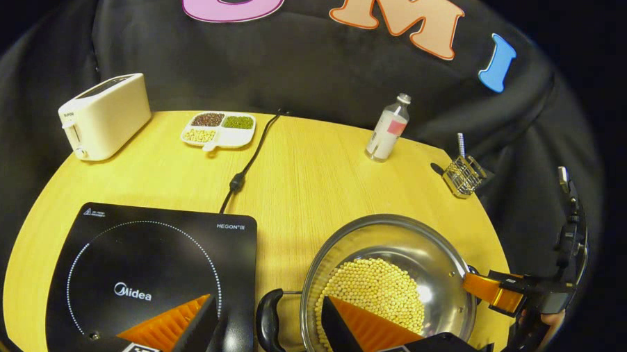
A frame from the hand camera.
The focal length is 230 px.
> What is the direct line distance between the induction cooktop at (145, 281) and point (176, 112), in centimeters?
53.8
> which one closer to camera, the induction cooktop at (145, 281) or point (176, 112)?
induction cooktop at (145, 281)
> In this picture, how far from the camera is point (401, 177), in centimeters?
53.8
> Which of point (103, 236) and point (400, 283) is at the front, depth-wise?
point (103, 236)
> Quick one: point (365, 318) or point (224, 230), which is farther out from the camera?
point (224, 230)
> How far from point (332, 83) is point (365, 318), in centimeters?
54.9
